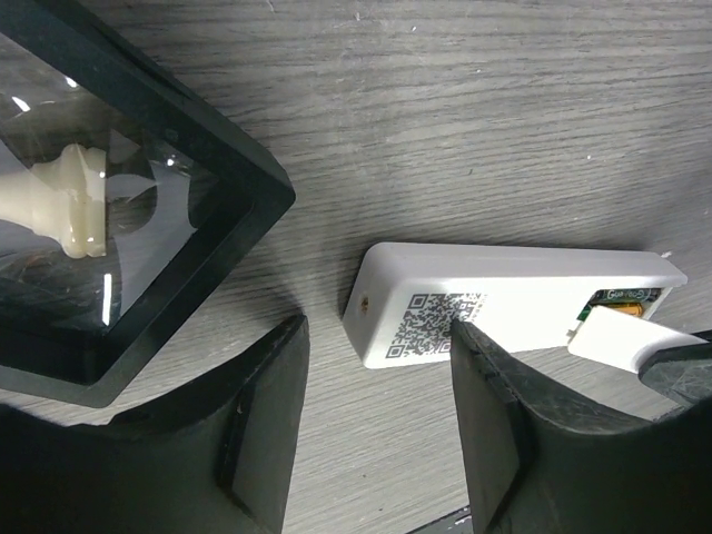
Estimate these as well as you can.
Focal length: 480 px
Question: Estimate depth: the spot at pixel (527, 58).
A. 0.125 m
B. 0.040 m
C. 0.071 m
Answer: A. 0.125 m

Question: Using depth, how far is the black square tray located at (237, 168) from the batteries located at (614, 298)?
A. 0.267 m
B. 0.154 m
C. 0.089 m
Answer: B. 0.154 m

Question: How far are the spot at pixel (521, 322) and the spot at pixel (527, 58) from each other?
A. 0.084 m
B. 0.251 m
C. 0.145 m
D. 0.434 m
Answer: A. 0.084 m

Question: How far back from the lens is the black square tray located at (237, 168)?
A. 0.162 m
B. 0.091 m
C. 0.286 m
Answer: B. 0.091 m

Question: Not the pixel distance, the real one: how far is the spot at pixel (468, 194) from the spot at pixel (662, 156)?
A. 0.086 m
B. 0.184 m
C. 0.391 m
Answer: A. 0.086 m

Question: Estimate the distance between the camera and the batteries located at (614, 298).
A. 0.179 m
B. 0.326 m
Answer: A. 0.179 m

Question: Can you measure the spot at pixel (343, 326) to the spot at pixel (552, 229)?
A. 0.084 m
B. 0.131 m
C. 0.205 m
D. 0.319 m
Answer: A. 0.084 m

